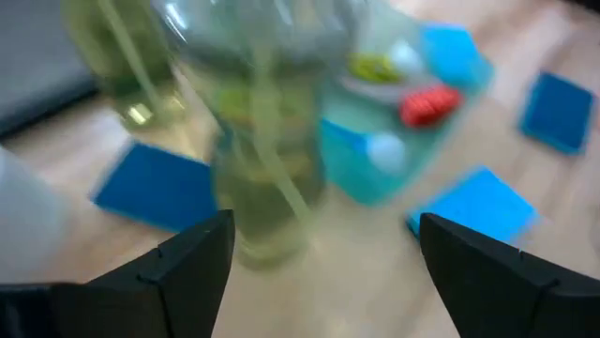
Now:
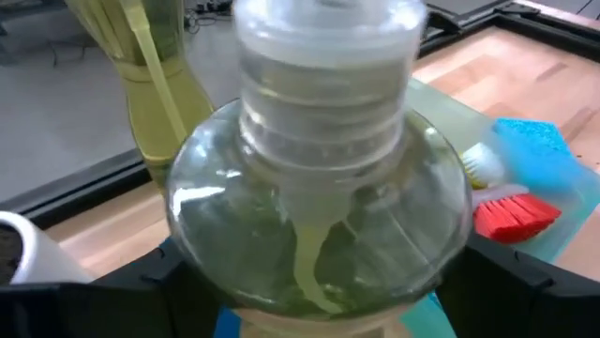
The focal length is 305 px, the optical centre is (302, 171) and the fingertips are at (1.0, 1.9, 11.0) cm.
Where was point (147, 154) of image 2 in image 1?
[100, 67]
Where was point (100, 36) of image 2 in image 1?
out of view
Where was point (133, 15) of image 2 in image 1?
out of view
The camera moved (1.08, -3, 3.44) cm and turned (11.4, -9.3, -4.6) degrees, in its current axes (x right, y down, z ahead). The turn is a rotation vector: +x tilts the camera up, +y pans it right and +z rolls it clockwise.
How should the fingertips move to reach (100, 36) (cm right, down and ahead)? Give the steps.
Match in image 1: out of view, so can't triangulate
Depth by eye ≈ 16.7 cm
Right of the camera ≈ -11.2 cm
Down from the camera ≈ -7.5 cm
Offset = (right, down, depth) - fingertips = (-11.2, -7.5, 16.7) - (1.0, 1.9, 11.0) = (-12.2, -9.4, 5.7) cm
Between the fingers? no
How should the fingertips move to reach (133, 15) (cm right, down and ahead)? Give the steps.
Match in image 1: out of view, so can't triangulate
Depth by eye ≈ 16.3 cm
Right of the camera ≈ -9.2 cm
Down from the camera ≈ -8.5 cm
Offset = (right, down, depth) - fingertips = (-9.2, -8.5, 16.3) - (1.0, 1.9, 11.0) = (-10.2, -10.4, 5.3) cm
Between the fingers? no
